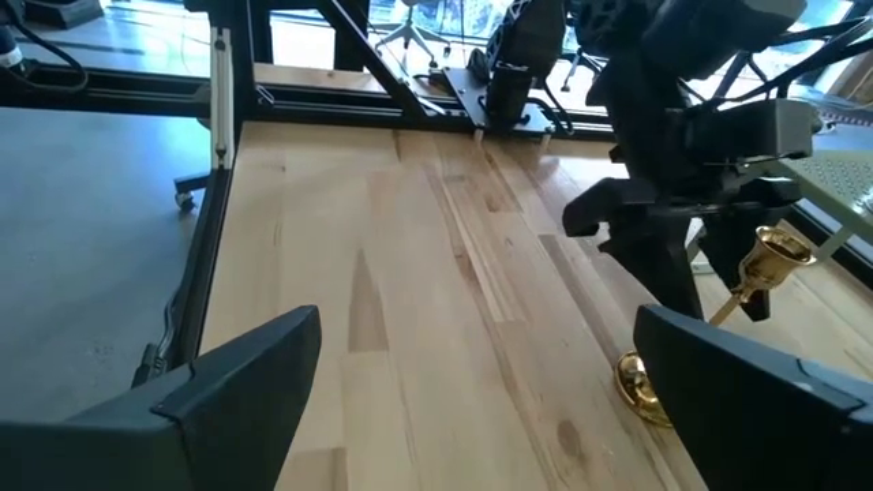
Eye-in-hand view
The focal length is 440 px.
The gold candle holder at (780, 253) sideways from the fingers: how far?
Right by 18.5 cm.

What's the along-axis gap between the gripper tips and the gold candle holder at (780, 253)?
Approx. 14.2 cm.

